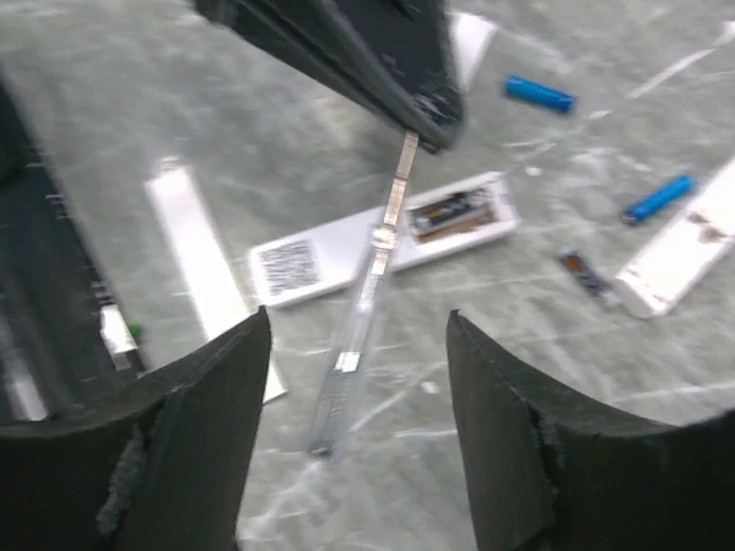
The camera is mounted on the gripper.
How far does the point at [345, 10] lie from the point of view of this shot? Give it in cm.
12.8 centimeters
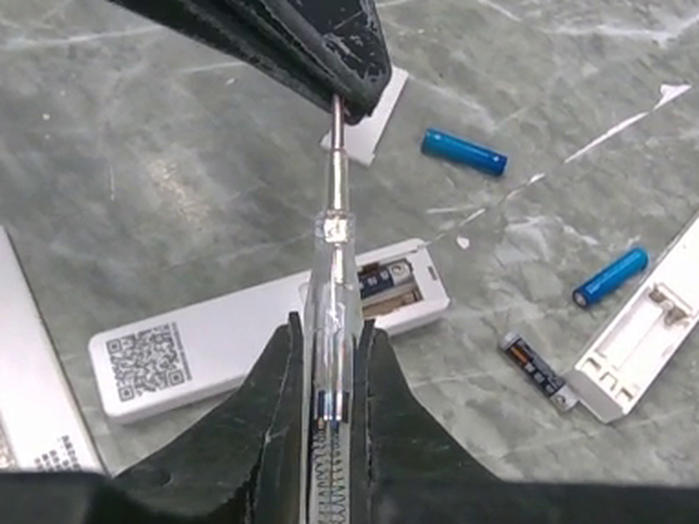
How far does the point at [279, 358] lie from the point of view of this shot? Give it in cm.
12.5 centimeters
